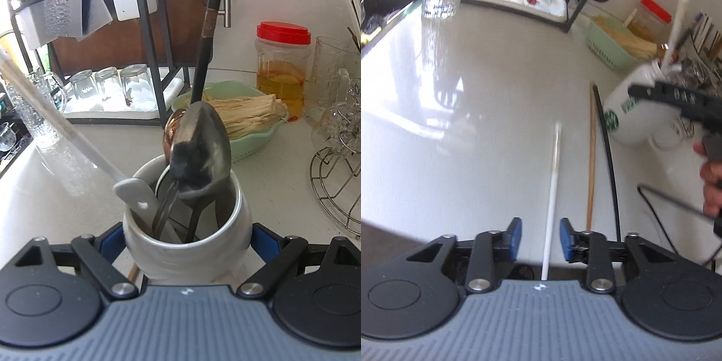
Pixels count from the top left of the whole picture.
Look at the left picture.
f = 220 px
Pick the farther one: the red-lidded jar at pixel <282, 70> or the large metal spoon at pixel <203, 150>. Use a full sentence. Checking the red-lidded jar at pixel <282, 70> against the large metal spoon at pixel <203, 150>, the farther from the camera turns out to be the red-lidded jar.
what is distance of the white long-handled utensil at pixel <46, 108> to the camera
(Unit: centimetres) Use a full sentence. The camera sees the white long-handled utensil at pixel <46, 108> at a depth of 7.6cm.
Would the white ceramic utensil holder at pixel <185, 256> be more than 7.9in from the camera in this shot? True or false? False
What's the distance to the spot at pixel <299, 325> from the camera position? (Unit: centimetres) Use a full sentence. The distance between the lens and the spot at pixel <299, 325> is 3.8cm.
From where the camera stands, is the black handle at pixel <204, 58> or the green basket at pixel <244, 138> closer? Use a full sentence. In the depth comparison of the black handle at pixel <204, 58> and the green basket at pixel <244, 138>, the closer one is the black handle.
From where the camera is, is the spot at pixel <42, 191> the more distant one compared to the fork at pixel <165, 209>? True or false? True
